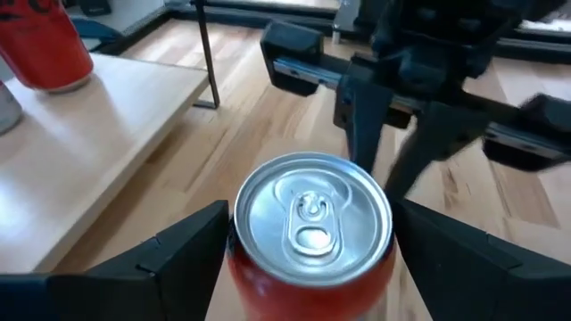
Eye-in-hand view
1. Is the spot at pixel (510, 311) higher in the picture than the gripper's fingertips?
no
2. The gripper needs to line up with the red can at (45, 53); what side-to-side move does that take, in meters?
left: 0.226 m
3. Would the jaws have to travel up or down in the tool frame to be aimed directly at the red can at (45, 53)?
up
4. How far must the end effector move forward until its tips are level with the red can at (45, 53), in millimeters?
175 mm
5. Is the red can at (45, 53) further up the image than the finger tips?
yes
